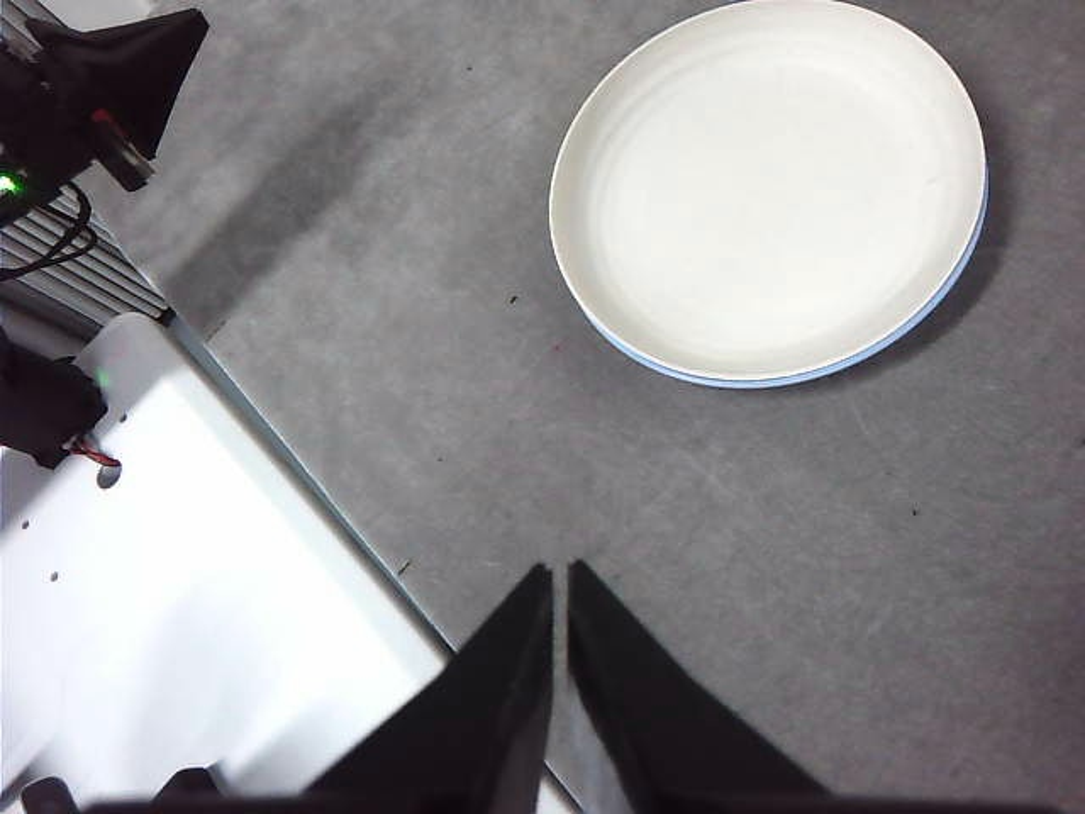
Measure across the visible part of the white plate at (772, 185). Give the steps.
Real size ≈ 20.6 cm
Edges: (550, 194), (987, 194)
Size in pixels = 987 − 550 = 437 px
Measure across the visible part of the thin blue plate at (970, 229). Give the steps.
Real size ≈ 20.6 cm
Edges: (550, 194), (987, 194)
Size in pixels = 987 − 550 = 437 px
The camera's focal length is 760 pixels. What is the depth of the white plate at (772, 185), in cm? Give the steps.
Depth = focal length × real size / size in pixels = 760 × 20.6 / 437 = 35.8 cm
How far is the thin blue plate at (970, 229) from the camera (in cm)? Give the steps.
Depth = focal length × real size / size in pixels = 760 × 20.6 / 437 = 35.8 cm
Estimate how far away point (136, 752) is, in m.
0.41
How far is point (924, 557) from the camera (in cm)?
31.6
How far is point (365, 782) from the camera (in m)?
0.07
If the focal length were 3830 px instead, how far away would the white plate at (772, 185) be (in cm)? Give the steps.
Depth = focal length × real size / size in pixels = 3830 × 20.6 / 437 = 180.5 cm
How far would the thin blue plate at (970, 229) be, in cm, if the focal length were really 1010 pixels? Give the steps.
Depth = focal length × real size / size in pixels = 1010 × 20.6 / 437 = 47.6 cm
